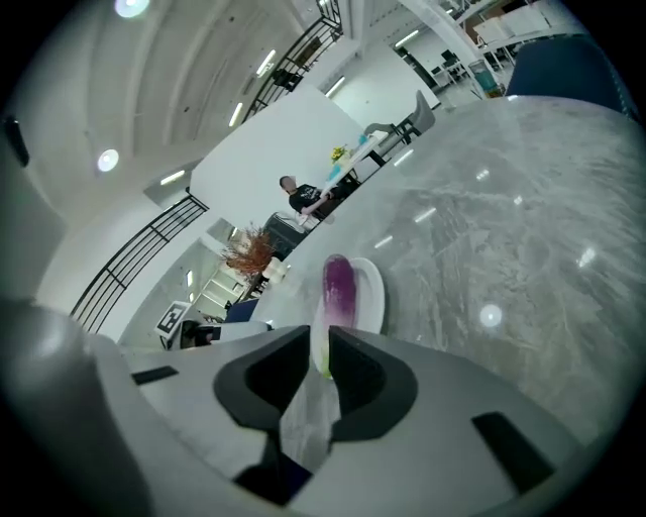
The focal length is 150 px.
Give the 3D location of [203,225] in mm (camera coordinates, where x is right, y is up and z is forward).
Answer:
(-3362, 864, 3693)

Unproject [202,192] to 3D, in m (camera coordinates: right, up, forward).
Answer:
(-3.545, 1.899, 3.693)

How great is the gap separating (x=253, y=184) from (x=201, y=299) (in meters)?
6.506

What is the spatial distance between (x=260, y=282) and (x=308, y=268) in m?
2.775

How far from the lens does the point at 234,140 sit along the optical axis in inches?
103.56

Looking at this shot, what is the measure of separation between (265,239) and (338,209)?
0.316 meters

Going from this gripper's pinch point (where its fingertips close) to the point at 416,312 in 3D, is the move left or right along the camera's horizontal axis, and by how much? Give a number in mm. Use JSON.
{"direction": "right", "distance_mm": 106}

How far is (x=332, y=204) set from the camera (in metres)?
1.842

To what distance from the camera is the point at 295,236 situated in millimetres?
3515

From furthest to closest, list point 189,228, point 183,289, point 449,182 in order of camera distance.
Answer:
point 183,289 > point 189,228 > point 449,182

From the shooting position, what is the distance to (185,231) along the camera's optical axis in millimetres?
3264

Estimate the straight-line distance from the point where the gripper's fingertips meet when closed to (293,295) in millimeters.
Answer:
348

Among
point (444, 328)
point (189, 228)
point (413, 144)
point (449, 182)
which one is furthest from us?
point (189, 228)

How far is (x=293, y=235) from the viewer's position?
11.479 ft

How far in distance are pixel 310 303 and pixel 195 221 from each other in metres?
4.892

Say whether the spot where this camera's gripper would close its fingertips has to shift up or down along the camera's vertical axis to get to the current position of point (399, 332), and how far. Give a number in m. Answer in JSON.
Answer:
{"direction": "down", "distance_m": 0.028}

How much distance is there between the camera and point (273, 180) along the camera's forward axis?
3.155 metres

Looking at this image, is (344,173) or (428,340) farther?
(344,173)

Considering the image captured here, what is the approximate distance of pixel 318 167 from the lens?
278.8 cm

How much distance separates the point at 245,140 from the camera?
2.612 meters

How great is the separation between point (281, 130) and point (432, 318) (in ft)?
11.436

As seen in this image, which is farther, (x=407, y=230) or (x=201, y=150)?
(x=201, y=150)

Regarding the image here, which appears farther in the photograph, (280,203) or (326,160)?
(280,203)

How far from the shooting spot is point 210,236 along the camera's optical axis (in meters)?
3.754

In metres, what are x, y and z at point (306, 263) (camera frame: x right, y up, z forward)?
(-0.051, -0.024, 0.522)

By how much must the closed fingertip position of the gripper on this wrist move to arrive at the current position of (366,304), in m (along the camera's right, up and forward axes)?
(0.070, -0.014, 0.096)

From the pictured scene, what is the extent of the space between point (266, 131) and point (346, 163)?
2.444 metres
